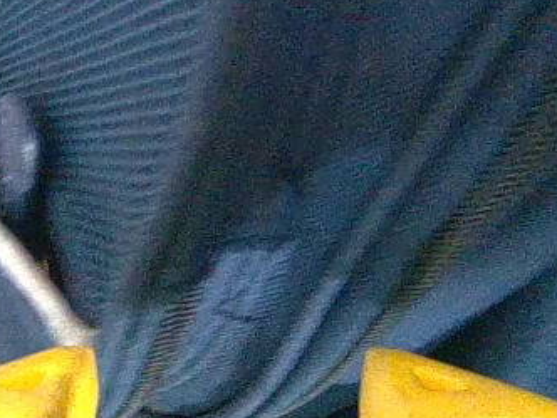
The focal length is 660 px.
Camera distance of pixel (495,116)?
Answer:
I'd estimate 0.087 m.
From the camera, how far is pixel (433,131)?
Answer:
0.088 m, roughly.
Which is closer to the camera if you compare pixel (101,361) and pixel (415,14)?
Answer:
Pixel (415,14) sits closer.
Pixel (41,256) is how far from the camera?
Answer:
It's 0.110 m away.
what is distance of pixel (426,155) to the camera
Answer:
Roughly 0.090 m.
